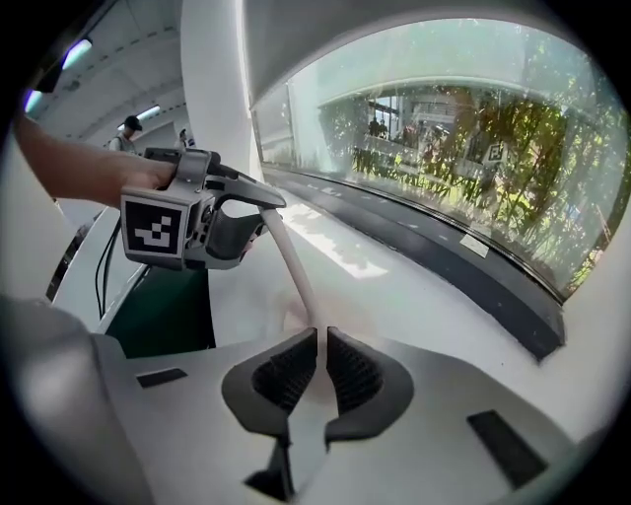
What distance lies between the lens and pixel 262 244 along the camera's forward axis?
0.277 m

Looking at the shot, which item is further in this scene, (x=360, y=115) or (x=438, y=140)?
(x=360, y=115)

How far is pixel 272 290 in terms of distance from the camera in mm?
191

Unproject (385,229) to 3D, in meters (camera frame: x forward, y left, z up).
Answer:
(0.228, -0.111, 0.039)

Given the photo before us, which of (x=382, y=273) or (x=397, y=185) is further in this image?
(x=397, y=185)

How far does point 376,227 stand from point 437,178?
5.55 inches

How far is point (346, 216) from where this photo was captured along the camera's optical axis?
29.8 cm

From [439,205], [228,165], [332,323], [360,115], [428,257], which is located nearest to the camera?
[332,323]

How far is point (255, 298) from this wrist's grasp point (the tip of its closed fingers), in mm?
107

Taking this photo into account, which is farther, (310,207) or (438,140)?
(310,207)

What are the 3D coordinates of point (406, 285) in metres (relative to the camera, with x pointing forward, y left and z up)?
(0.175, -0.116, -0.042)

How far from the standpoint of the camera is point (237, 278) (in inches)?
8.36

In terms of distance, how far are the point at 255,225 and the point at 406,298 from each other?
0.206 m

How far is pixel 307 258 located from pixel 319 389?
0.562 ft

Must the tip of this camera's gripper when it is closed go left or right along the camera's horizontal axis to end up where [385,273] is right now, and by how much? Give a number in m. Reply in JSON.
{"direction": "right", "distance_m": 0.100}

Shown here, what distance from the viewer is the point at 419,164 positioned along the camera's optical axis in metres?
0.215

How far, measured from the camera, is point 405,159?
9.17 inches

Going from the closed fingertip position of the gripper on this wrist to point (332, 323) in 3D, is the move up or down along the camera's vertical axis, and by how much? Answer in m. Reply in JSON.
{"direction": "down", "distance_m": 0.022}

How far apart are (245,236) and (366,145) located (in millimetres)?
327

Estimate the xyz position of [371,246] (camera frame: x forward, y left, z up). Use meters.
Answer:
(0.244, -0.091, 0.012)

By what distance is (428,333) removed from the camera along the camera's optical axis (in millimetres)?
124

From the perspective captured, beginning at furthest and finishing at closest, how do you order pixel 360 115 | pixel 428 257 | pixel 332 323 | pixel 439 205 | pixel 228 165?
pixel 228 165 → pixel 360 115 → pixel 439 205 → pixel 428 257 → pixel 332 323

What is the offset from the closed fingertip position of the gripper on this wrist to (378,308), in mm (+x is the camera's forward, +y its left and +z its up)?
(51, -76, -10)

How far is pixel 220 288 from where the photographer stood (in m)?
0.199

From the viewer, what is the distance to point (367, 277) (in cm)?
19.3

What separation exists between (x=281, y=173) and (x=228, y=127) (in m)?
0.275

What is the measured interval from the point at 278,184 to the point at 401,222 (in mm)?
516
